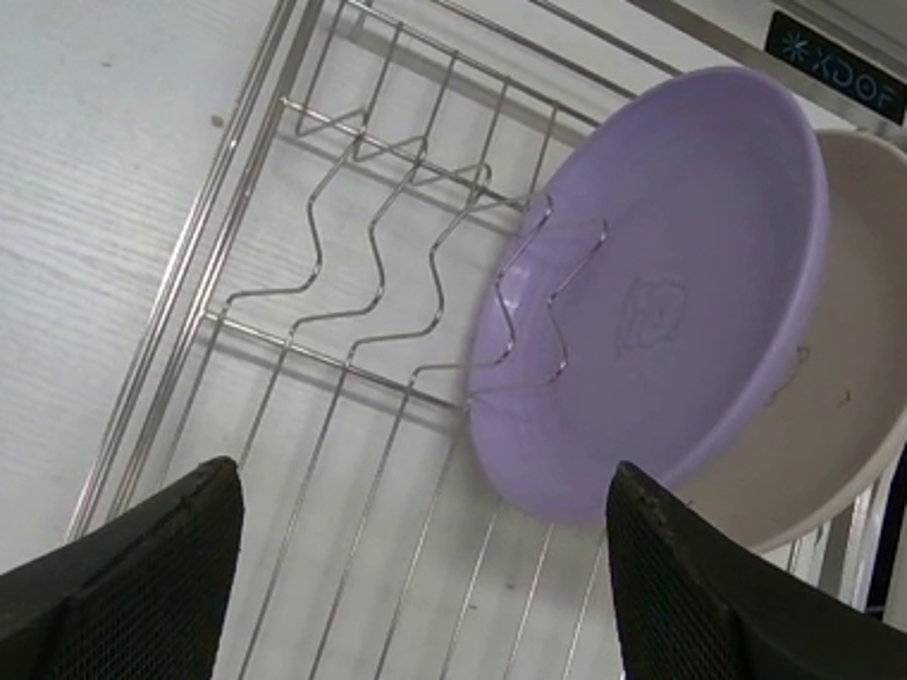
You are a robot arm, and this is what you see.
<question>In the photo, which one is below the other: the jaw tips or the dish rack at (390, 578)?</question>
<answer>The dish rack at (390, 578).</answer>
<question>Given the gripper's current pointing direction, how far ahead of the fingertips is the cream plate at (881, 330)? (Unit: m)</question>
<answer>0.159 m.</answer>
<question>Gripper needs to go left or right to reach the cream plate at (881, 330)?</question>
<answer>Right.</answer>
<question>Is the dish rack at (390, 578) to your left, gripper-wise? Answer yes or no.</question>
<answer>Yes.</answer>
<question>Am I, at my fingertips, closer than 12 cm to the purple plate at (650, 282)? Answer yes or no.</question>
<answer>No.</answer>
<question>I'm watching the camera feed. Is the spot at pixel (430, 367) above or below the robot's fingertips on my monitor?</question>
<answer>Above.</answer>
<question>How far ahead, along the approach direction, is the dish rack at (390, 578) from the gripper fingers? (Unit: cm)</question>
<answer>12.8 cm.</answer>
